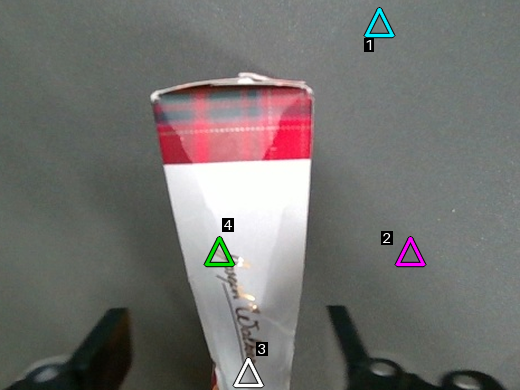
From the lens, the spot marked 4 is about 0.110 meters away.
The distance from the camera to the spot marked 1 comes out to 0.194 meters.
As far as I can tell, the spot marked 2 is 0.218 meters from the camera.
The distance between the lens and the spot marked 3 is 0.120 meters.
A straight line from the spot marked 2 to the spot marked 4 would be 0.138 meters long.
